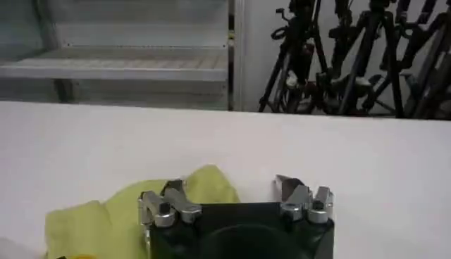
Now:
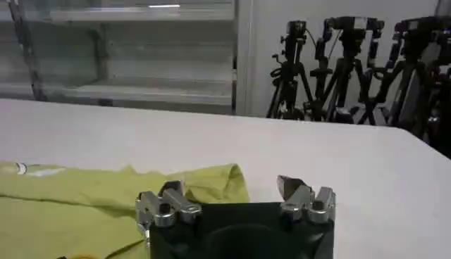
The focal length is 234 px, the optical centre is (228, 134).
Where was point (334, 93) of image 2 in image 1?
[355, 60]
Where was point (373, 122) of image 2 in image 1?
[398, 93]
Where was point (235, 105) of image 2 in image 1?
[232, 80]
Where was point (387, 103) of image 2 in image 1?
[413, 69]
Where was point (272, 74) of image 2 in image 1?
[274, 36]
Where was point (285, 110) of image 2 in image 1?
[293, 83]
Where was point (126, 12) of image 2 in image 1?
out of view
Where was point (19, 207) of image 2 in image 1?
out of view
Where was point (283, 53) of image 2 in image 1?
[290, 6]
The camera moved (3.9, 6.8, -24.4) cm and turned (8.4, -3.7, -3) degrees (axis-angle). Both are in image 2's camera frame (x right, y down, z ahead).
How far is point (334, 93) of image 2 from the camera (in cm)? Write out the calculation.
Match in image 1: (355, 60)
Lens distortion: small
Corrected for the turn = (355, 60) rotated by (-8.4, 3.7, 3) degrees = (374, 101)
Parallax in x = 374 − 334 = 40 px
Pixels from centre = 374 − 228 = 146 px
Depth = (focal length × move right − pixels from centre × move ahead) / parallax = (234 × 3.9 − 146 × (-24.4)) / 40 = (912.6 − (-3562.4)) / 40 = 4475 / 40 = 111.9 cm
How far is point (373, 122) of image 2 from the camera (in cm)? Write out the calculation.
Match in image 1: (398, 93)
Lens distortion: small
Corrected for the turn = (398, 93) rotated by (-8.4, 3.7, 3) degrees = (421, 136)
Parallax in x = 421 − 373 = 48 px
Pixels from centre = 421 − 228 = 193 px
Depth = (focal length × move right − pixels from centre × move ahead) / parallax = (234 × 3.9 − 193 × (-24.4)) / 48 = (912.6 − (-4709.2)) / 48 = 5621.8 / 48 = 117.1 cm
